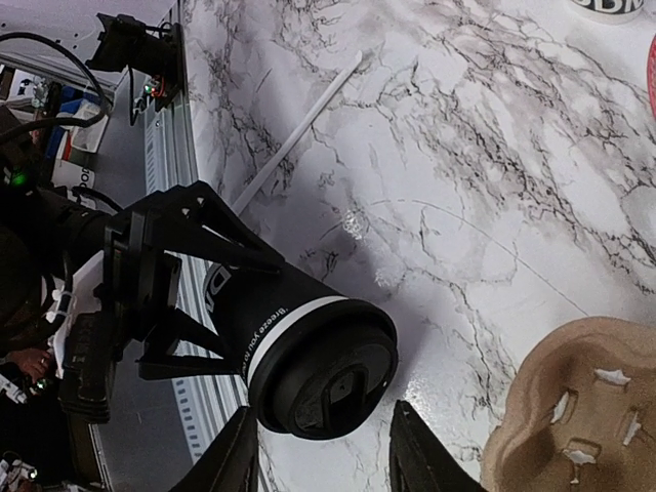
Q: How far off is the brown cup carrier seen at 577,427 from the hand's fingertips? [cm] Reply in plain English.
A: Distance is 14.8 cm.
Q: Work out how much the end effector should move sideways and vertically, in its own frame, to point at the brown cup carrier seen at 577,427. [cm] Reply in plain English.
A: It's 13.5 cm to the right and 5.8 cm down in the gripper's frame.
